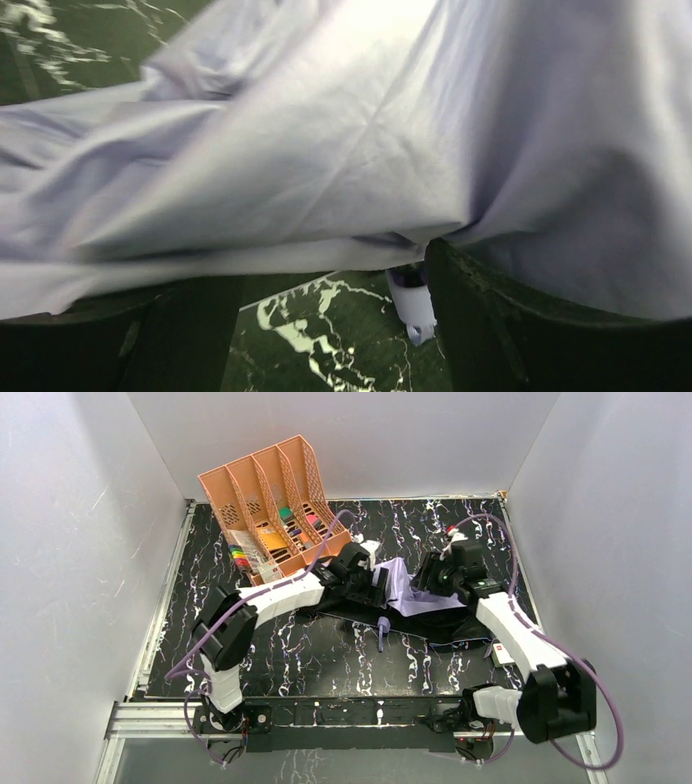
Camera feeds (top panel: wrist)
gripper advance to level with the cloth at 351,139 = 1.7 cm
